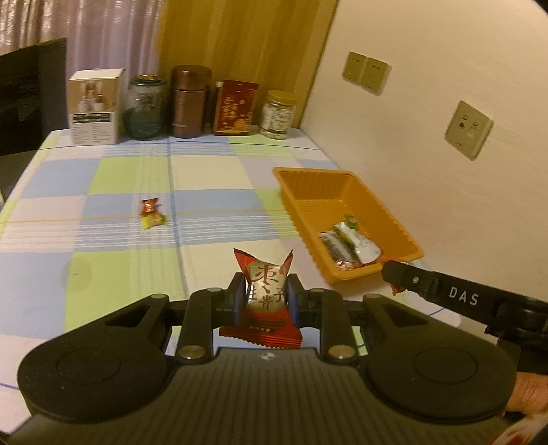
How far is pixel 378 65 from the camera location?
0.52 meters

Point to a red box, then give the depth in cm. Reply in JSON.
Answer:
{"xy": [236, 108], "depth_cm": 66.6}

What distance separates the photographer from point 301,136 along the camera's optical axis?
2.748 ft

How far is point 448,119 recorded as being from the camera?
0.39 m

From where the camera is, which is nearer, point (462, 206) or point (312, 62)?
point (462, 206)

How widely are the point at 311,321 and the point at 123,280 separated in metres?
0.31

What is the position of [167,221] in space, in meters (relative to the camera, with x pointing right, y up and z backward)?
(-0.169, -0.008, -0.419)

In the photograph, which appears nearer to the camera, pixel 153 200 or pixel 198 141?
pixel 153 200

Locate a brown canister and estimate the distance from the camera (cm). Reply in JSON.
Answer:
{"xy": [190, 101], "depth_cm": 60.0}

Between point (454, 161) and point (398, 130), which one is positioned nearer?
point (454, 161)

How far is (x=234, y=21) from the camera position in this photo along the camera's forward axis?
563mm

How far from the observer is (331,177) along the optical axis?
54.7 cm

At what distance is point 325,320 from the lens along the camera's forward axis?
7.9 cm

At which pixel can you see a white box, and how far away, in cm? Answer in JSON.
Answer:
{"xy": [94, 106], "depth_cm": 47.3}

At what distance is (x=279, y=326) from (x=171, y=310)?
6.7 cm

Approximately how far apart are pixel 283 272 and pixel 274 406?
0.11m

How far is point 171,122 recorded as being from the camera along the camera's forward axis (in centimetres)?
64.0

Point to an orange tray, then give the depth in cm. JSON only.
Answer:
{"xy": [309, 173], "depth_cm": 52.2}

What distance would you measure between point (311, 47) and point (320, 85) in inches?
5.38

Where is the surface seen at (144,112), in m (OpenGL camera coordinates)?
(-0.310, 0.266, -0.560)

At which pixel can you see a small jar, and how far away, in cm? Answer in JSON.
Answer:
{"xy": [278, 115], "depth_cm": 72.0}

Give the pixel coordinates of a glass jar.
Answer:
(145, 106)

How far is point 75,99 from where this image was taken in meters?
0.44
